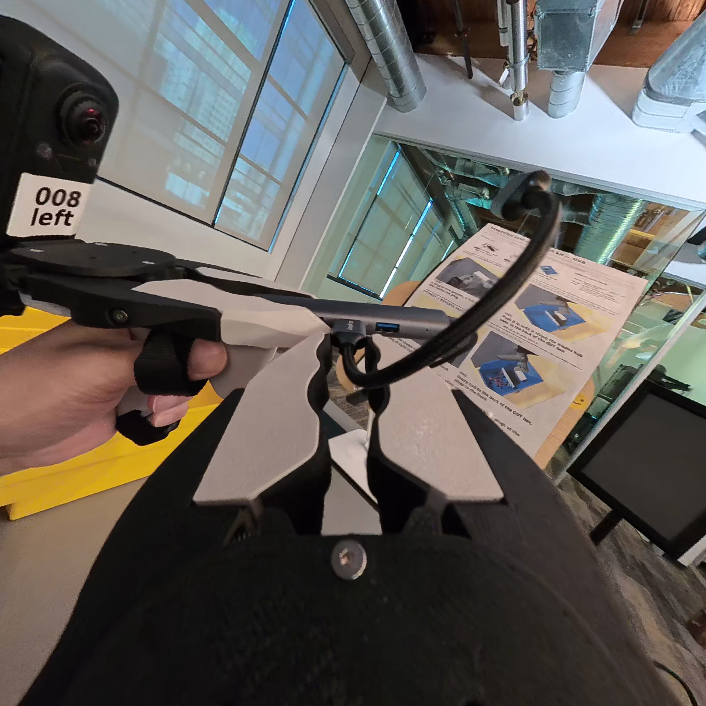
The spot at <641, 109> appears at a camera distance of 1961 millimeters.
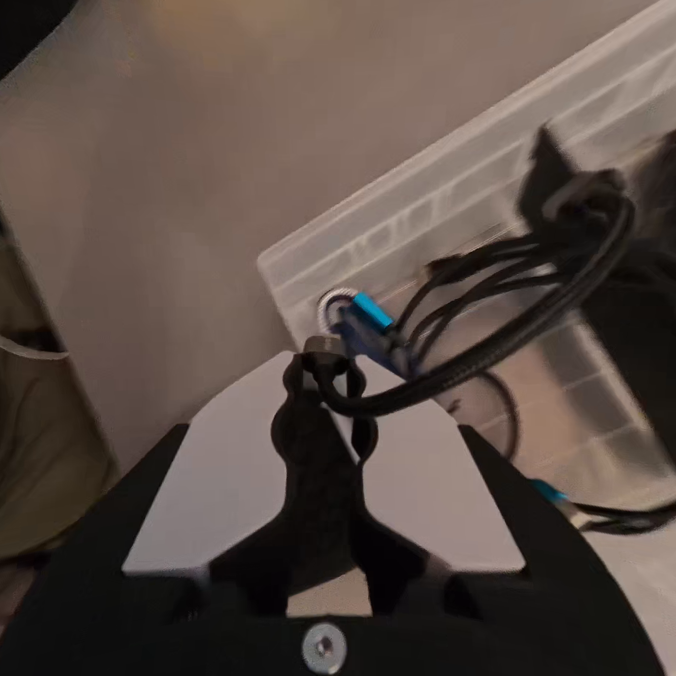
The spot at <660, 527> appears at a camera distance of 173 millimeters.
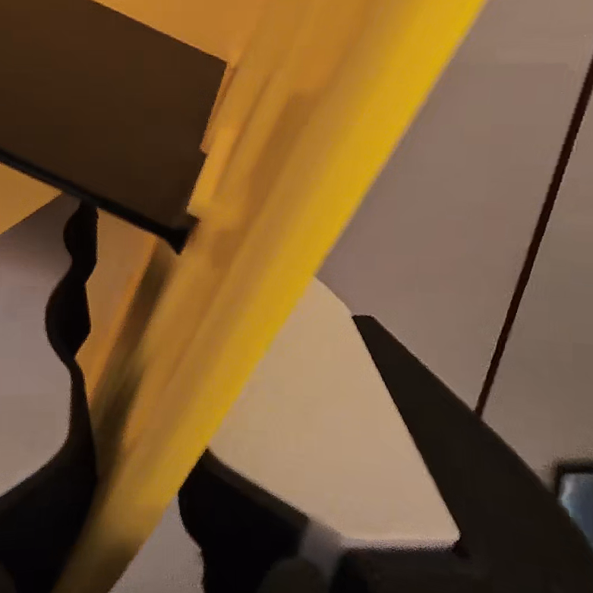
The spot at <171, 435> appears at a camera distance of 69 millimeters.
